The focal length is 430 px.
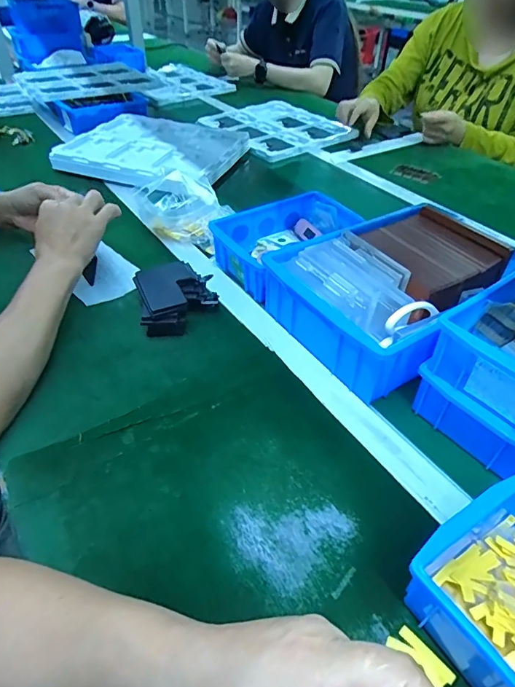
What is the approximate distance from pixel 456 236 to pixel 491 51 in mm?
835

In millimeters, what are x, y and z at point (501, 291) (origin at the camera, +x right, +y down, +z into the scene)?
(241, -51, 434)

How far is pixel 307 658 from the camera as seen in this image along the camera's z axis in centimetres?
17.7

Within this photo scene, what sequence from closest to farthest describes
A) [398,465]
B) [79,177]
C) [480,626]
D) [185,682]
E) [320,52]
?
[185,682], [480,626], [398,465], [79,177], [320,52]

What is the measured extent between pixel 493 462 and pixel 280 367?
0.223 meters

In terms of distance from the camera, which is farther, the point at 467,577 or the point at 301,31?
the point at 301,31

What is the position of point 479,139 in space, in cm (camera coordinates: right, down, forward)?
(55.7, -51.1, 110.9)

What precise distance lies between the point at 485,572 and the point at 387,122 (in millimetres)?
1226

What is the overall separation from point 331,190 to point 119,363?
81.0 cm

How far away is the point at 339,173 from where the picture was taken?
3.480 feet

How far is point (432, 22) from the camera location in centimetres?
122.2

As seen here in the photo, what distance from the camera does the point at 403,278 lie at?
497 millimetres

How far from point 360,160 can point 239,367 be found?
745 millimetres

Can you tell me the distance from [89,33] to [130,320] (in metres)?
1.803

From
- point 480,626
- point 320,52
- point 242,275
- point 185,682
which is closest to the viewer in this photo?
point 185,682

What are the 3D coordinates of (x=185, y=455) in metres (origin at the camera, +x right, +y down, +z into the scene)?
(-0.068, 0.106, 0.408)

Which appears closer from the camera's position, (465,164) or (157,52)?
(465,164)

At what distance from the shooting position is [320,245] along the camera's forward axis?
548mm

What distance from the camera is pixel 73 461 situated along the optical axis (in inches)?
15.49

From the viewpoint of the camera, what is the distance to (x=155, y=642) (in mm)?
207

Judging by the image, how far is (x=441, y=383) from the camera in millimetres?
405

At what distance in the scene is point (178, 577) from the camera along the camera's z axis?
32.5cm
